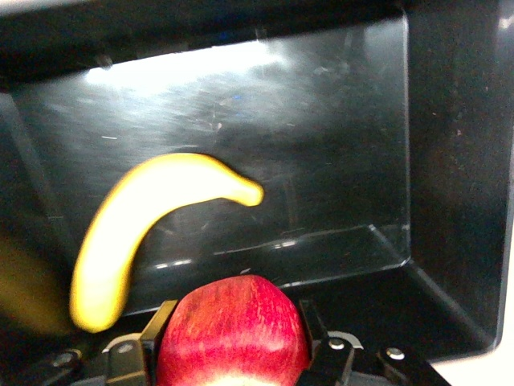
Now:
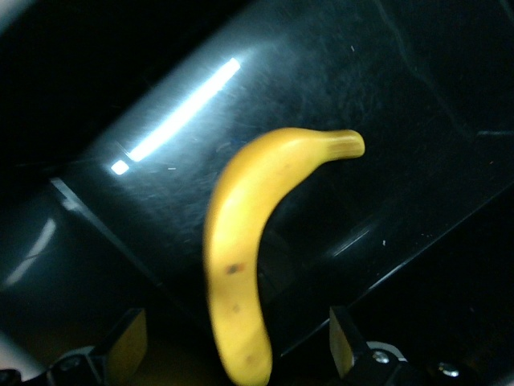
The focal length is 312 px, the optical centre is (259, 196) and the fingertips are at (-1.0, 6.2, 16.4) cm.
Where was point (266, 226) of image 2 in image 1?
[158, 221]
